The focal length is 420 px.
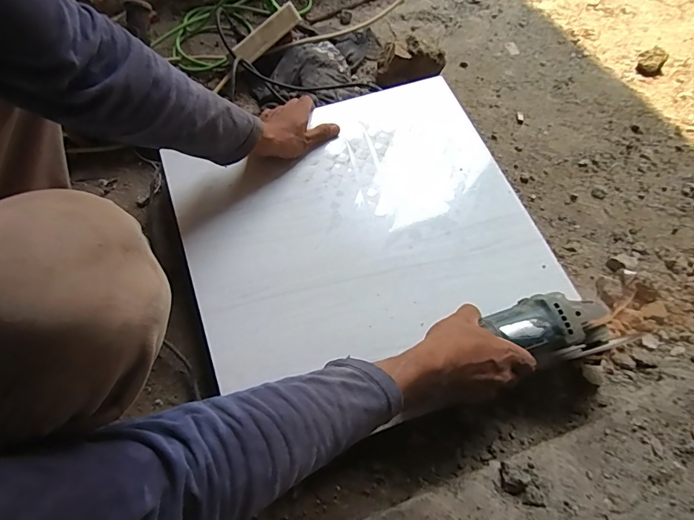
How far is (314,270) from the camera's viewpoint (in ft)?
1.928

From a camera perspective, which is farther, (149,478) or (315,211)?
(315,211)

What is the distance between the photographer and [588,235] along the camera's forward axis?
731 millimetres

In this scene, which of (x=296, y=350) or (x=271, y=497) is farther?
(x=296, y=350)

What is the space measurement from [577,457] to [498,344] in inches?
7.01

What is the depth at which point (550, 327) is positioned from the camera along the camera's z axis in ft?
1.672

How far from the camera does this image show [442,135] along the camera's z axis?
699 millimetres

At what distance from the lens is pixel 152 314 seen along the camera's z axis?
0.235 meters

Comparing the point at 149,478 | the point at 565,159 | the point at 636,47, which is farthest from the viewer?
the point at 636,47

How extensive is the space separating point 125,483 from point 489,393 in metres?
0.357

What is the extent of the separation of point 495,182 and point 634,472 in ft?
1.361

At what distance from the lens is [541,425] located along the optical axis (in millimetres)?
567

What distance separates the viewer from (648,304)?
2.206 ft

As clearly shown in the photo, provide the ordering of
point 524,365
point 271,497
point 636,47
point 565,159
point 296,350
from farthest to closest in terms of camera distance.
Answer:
point 636,47 > point 565,159 > point 296,350 > point 524,365 > point 271,497

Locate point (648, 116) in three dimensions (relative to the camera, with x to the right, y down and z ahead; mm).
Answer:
(590, -284, 885)

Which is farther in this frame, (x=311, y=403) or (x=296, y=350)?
(x=296, y=350)

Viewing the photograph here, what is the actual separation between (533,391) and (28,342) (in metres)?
0.599

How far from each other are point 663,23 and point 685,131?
38.3 cm

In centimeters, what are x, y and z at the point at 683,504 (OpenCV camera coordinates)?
(37.0, 27.2, 50.2)

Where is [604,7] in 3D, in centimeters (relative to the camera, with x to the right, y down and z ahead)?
(61.3, -60.9, 107.0)

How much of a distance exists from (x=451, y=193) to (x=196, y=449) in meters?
0.519

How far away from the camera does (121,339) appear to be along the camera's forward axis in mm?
219

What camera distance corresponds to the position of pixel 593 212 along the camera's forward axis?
0.750 metres
